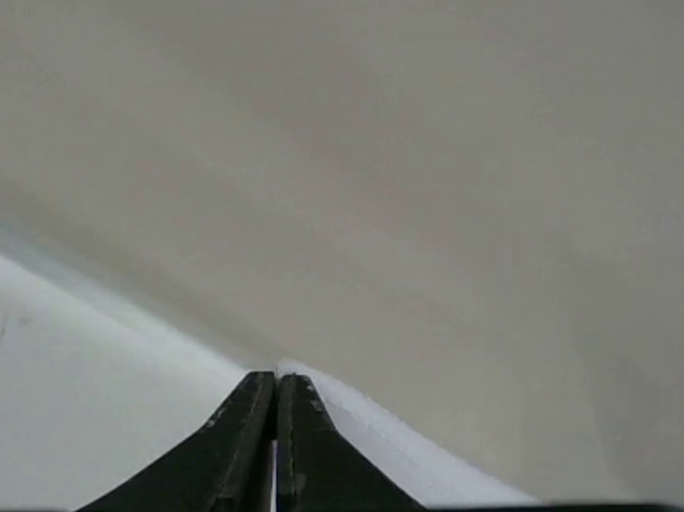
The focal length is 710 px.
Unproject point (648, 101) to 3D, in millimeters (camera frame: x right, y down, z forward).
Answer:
(178, -89, 429)

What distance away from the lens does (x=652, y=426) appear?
25.62 inches

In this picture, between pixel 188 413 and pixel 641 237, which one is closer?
pixel 641 237

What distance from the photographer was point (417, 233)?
1.684ft

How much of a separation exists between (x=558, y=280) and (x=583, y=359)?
0.101 m

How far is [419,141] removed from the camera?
0.461 meters

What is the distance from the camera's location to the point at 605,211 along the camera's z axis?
1.594 feet

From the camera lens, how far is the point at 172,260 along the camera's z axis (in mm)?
556

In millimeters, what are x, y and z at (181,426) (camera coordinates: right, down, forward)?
(-132, 140, 562)

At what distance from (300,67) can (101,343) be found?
277mm

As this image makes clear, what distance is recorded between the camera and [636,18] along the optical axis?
15.61 inches

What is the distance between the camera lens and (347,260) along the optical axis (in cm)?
53.9

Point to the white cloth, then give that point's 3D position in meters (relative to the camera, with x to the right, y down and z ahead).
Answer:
[401,449], at (0.060, 0.198, 0.708)

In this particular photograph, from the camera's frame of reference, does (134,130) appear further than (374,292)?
No

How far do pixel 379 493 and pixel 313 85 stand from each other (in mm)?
383

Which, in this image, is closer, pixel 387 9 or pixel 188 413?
pixel 387 9

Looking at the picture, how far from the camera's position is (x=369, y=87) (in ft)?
1.435

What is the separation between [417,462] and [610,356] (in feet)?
0.760
